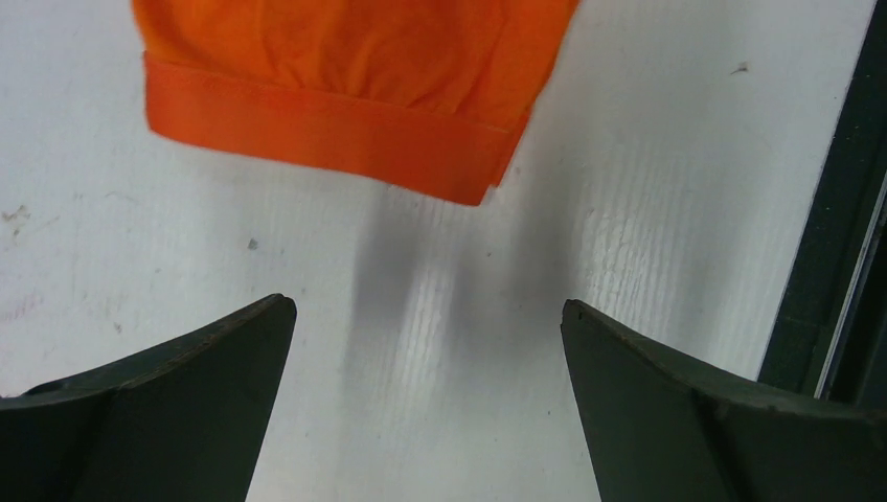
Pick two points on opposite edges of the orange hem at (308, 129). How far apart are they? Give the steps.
Physical size ≈ 15.5 cm
Opposite edges: (147, 98), (505, 168)
Size in pixels = √((505 − 147)² + (168 − 98)²) = 365 px
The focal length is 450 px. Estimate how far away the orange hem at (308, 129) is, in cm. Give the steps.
Depth = focal length × physical size ÷ size in pixels = 450 × 15.5 ÷ 365 = 19.1 cm
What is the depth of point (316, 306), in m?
0.205
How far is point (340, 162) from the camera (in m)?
0.192
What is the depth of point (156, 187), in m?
0.210
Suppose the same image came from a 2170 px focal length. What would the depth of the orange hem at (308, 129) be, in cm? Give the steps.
Depth = focal length × physical size ÷ size in pixels = 2170 × 15.5 ÷ 365 = 92.2 cm
